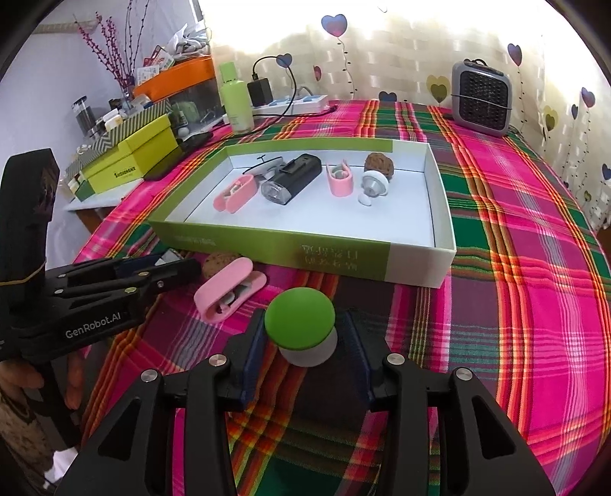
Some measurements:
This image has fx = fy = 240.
<question>Please determine whether the walnut seen at 216,263 is closer to the camera than the green-sided open box seen at 416,263. Reply YES or NO.</question>
<answer>NO.</answer>
<question>Distance of the green bottle seen at 235,99 from the lens (cm)?</question>
<answer>About 35.2 cm from the camera.</answer>
<question>depth from camera for the black light seen at 290,179
(in cm)</question>
<answer>The depth is 20.6 cm.</answer>
<question>Can you measure the black light seen at 290,179 to the green bottle seen at 235,99 (cm)?</question>
<answer>About 28.8 cm apart.</answer>
<question>So which is further, the point at 453,411 or the pink clip seen at 229,294?</question>
<answer>The pink clip seen at 229,294 is further away.</answer>
<question>What's the camera depth reading for the point at 388,350 (cm)?</question>
<answer>Close to 8.1 cm.</answer>
<question>Could you estimate how far the point at 297,199 is from the camera (cm)?</question>
<answer>The camera is 21.4 cm from the point at 297,199.</answer>
